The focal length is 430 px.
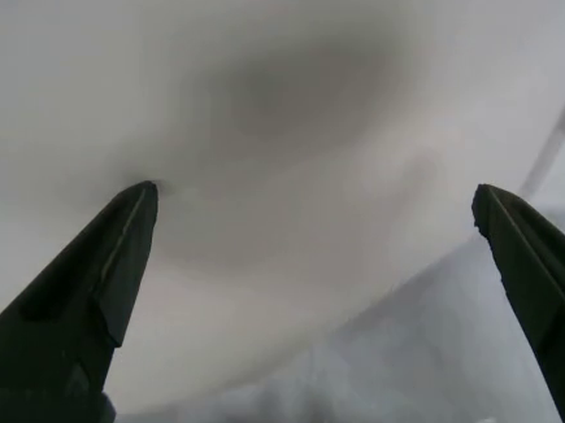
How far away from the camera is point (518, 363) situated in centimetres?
54.0

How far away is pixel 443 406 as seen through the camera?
56.1 cm

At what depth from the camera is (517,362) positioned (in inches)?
21.28

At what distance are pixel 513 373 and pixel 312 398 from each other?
11.00 inches

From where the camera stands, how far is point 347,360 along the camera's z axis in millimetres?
631

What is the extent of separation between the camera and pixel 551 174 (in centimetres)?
36.3

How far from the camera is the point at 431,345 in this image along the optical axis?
0.588m

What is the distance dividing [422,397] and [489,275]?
7.48 inches

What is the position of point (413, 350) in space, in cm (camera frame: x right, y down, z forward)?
(18.5, 19.7, 59.7)

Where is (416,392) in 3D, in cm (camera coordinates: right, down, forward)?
(18.3, 24.8, 58.0)

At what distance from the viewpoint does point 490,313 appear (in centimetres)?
57.0

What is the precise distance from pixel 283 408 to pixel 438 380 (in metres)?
0.234

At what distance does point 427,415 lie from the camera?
56.6 centimetres

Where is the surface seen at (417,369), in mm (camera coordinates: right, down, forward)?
(187, 219, 588)

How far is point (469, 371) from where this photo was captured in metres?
0.560
